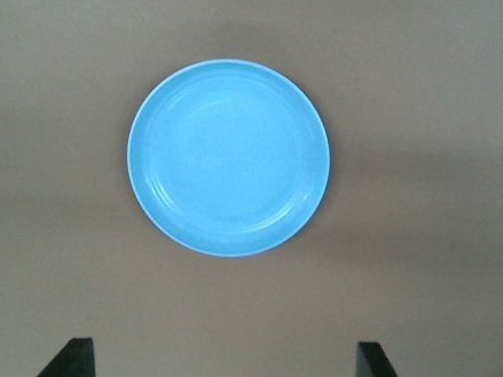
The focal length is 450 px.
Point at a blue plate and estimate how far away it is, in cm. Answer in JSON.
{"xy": [229, 158], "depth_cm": 45.6}
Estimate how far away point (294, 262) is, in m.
0.491
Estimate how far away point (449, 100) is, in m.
0.437
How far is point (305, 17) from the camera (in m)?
0.419
